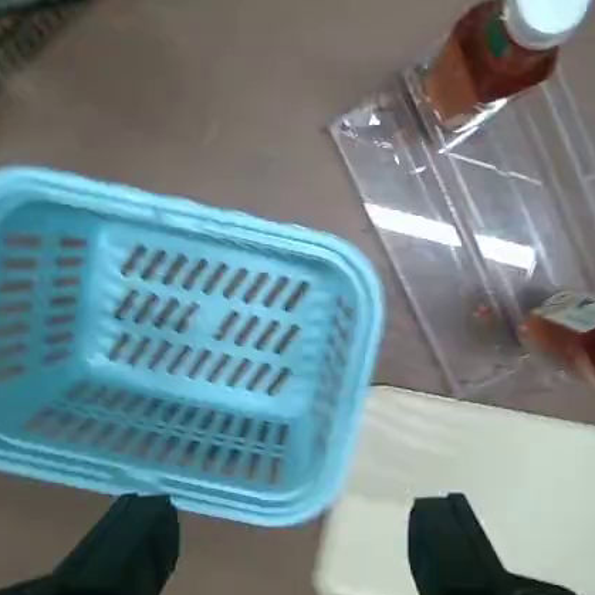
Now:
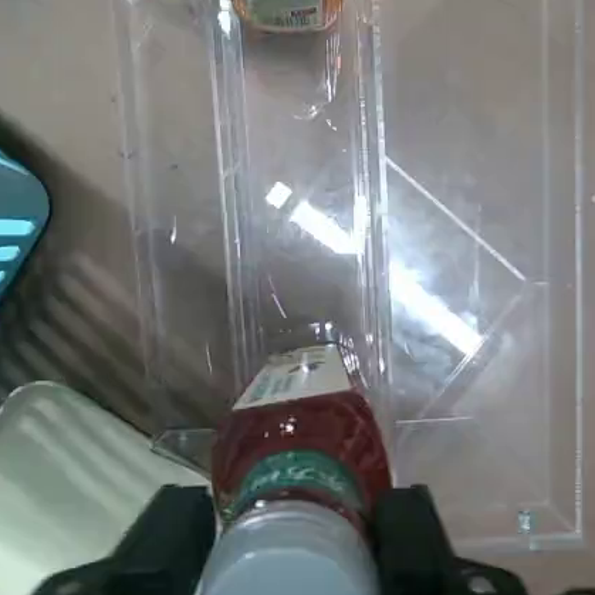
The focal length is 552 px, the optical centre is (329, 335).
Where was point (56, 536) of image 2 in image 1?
[409, 480]
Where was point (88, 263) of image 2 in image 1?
hidden
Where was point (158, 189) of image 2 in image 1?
[395, 243]
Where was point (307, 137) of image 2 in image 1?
[475, 173]
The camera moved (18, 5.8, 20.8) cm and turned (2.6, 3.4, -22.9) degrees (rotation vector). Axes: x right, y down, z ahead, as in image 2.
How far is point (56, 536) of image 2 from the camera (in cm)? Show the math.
Match in image 1: (409, 480)
Lens distortion: small
With the camera's turn undone = (409, 480) rotated by (-2.6, -3.4, 22.9) degrees = (309, 519)
Parallax in x = 309 − 56 = 253 px
Pixels from centre = 309 − 329 = -20 px
Depth = (focal length × move right − pixels from centre × move ahead) ÷ parallax = (552 × 18 − (-20) × 20.8) ÷ 253 = (9936 − (-416)) ÷ 253 = 10352 ÷ 253 = 40.9 cm
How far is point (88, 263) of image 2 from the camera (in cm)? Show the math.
Match in image 1: hidden, so can't triangulate
Depth by eye ≈ 38.3 cm
